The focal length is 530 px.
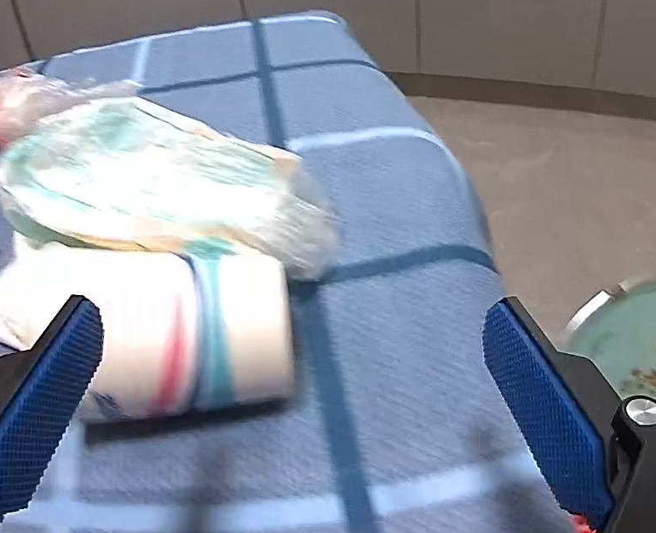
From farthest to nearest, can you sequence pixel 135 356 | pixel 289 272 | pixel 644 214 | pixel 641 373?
pixel 644 214, pixel 641 373, pixel 289 272, pixel 135 356

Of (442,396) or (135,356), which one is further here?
(442,396)

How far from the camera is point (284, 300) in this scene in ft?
0.565

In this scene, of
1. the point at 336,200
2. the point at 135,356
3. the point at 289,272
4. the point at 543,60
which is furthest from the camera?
the point at 543,60

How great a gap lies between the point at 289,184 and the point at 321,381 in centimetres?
9.2

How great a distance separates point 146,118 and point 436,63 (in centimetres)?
102.6

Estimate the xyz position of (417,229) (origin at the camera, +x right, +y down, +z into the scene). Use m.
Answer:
(0.043, -0.017, 0.248)

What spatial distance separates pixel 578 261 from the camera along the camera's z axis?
85.8cm

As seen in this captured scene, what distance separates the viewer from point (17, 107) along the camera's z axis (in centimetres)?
28.4

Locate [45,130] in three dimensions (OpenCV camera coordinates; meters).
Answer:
(-0.135, -0.061, 0.220)

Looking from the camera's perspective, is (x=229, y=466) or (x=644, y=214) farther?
(x=644, y=214)

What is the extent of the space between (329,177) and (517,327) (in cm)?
19.4

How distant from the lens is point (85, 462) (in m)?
0.177

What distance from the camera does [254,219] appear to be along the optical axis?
209 millimetres

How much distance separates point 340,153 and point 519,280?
0.642m

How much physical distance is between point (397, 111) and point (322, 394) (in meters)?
0.202

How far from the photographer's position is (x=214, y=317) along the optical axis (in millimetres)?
165

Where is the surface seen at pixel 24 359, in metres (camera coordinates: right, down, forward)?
(-0.054, 0.019, 0.083)

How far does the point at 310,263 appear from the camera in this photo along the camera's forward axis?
0.748 feet

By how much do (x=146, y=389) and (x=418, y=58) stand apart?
113.1cm

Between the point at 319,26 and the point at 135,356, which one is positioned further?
the point at 319,26

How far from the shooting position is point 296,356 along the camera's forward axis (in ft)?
0.685

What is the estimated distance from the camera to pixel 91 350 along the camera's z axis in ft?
0.344
